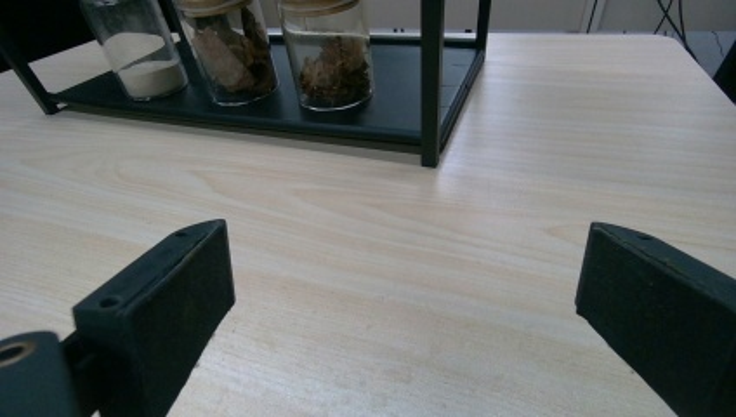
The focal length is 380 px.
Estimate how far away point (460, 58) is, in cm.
35.4
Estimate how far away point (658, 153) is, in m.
0.235
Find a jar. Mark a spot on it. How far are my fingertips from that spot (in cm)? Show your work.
Where the fingertips would meet: at (397, 230), depth ≈ 11.2 cm
Jar: at (323, 23), depth ≈ 25.8 cm
Forward = object depth - fingertip depth = 25.8 - 11.2 = 14.6 cm
Right of the fingertips ≈ -3.9 cm
Down from the fingertips ≈ -13.3 cm
Straight-line distance = sqrt(forward^2 + right^2 + down^2) = sqrt(14.6^2 + (-3.9)^2 + (-13.3)^2) = 20.1 cm
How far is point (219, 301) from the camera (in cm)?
7.9
